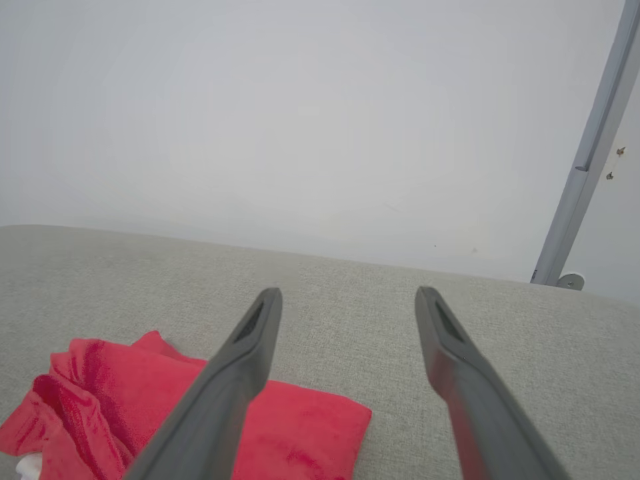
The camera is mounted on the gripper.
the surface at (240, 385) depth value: 7.7 centimetres
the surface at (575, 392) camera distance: 24.6 centimetres
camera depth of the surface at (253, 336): 8.7 centimetres
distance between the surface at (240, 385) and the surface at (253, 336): 1.3 centimetres
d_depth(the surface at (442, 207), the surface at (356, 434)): 31.8 centimetres
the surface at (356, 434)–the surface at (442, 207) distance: 40.7 centimetres
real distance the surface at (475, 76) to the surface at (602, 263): 40.8 centimetres
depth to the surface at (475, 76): 42.8 centimetres
